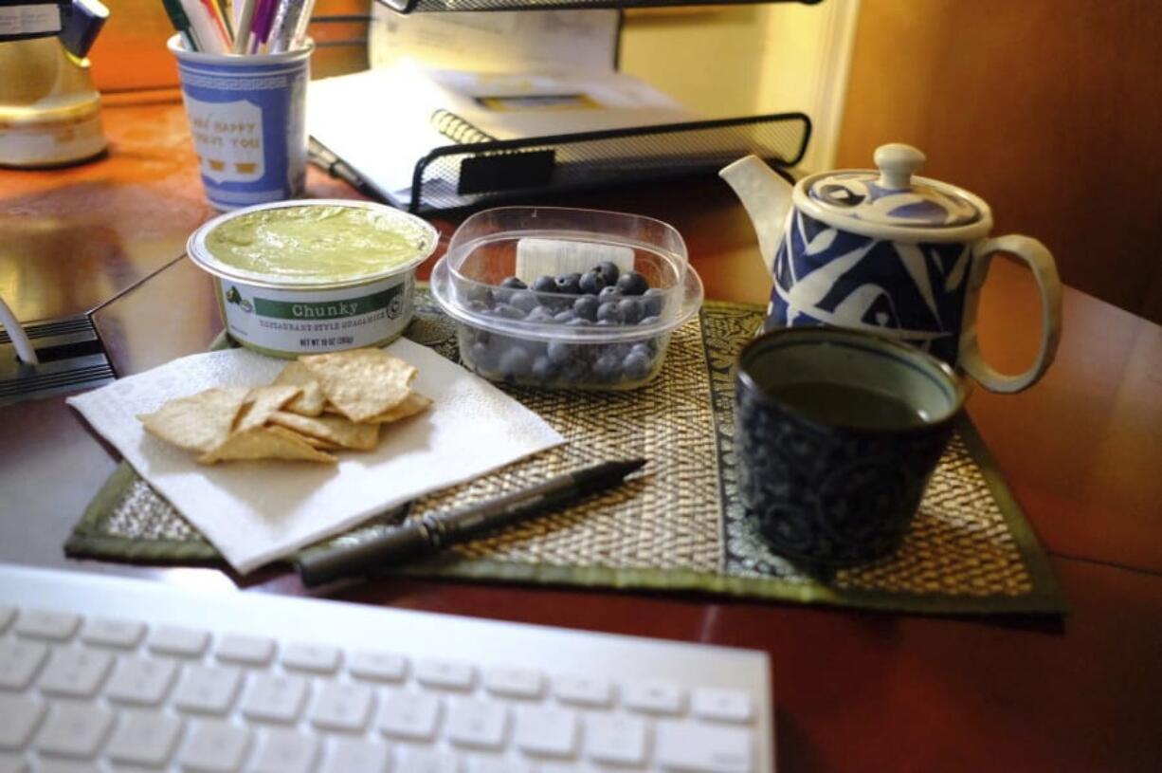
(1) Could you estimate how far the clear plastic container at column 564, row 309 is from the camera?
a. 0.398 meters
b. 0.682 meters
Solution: b.
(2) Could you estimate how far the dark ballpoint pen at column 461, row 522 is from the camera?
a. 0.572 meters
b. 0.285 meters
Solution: a.
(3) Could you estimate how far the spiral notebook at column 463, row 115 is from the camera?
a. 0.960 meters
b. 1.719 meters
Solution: a.
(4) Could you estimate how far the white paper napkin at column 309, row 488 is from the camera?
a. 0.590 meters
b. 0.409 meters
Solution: a.
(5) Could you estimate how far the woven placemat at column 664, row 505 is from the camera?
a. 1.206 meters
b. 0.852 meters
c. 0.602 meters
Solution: c.
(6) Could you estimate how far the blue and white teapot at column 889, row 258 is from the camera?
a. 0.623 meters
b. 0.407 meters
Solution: a.
